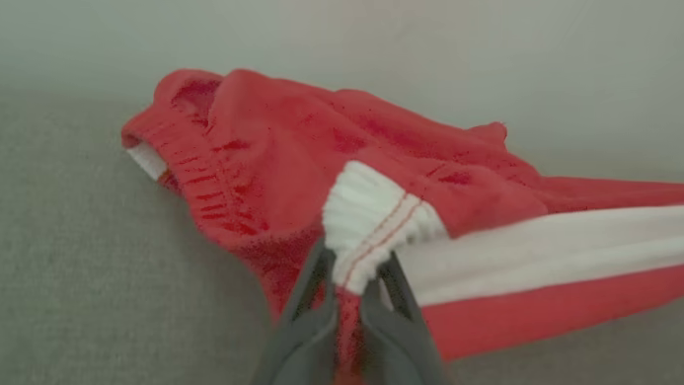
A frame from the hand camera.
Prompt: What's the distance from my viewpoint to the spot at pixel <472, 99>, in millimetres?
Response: 451 mm, roughly.

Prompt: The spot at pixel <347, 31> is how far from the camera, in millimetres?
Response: About 374 mm.

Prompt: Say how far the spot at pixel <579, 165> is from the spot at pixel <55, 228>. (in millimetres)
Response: That's roughly 549 mm.

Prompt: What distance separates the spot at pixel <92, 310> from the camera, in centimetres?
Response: It's about 15.8 cm away.

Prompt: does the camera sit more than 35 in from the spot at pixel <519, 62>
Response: Nope

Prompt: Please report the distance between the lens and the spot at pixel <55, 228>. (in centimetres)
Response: Estimated at 17.9 cm.

